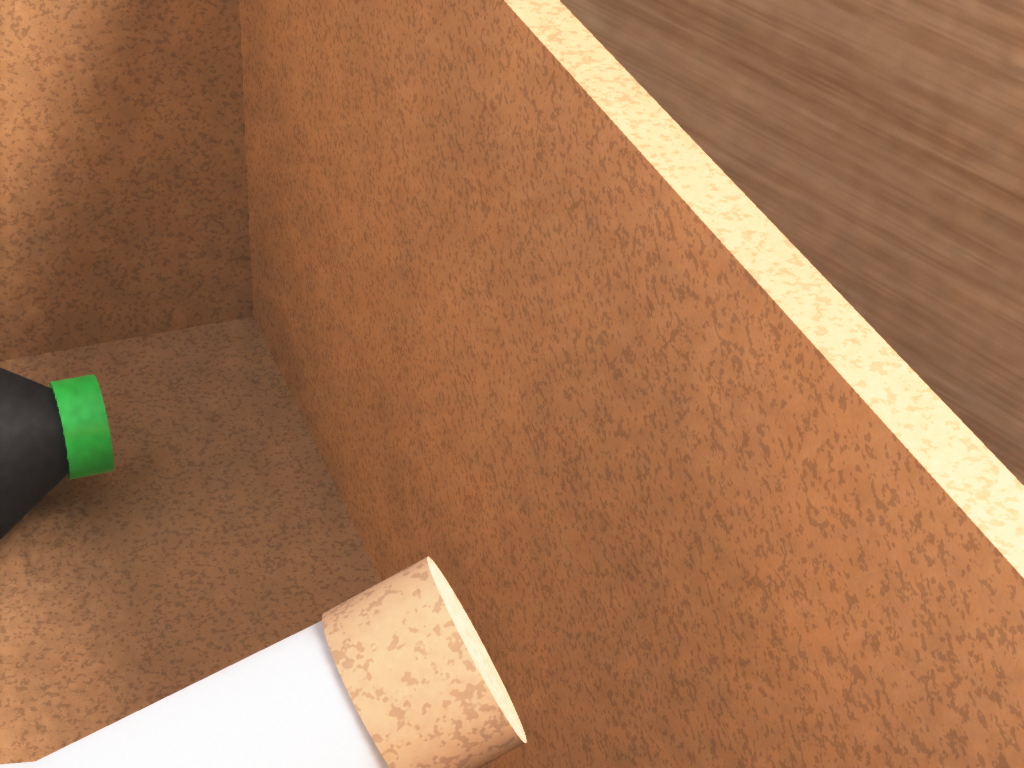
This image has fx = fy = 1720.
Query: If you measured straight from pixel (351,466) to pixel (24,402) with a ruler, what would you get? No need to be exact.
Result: 10 cm.
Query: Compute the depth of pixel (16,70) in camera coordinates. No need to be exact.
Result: 53 cm.
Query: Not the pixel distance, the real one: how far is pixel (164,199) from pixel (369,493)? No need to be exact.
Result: 14 cm.
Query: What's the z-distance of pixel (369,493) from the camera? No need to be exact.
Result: 51 cm.
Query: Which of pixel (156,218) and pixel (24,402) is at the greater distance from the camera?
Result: Pixel (156,218).
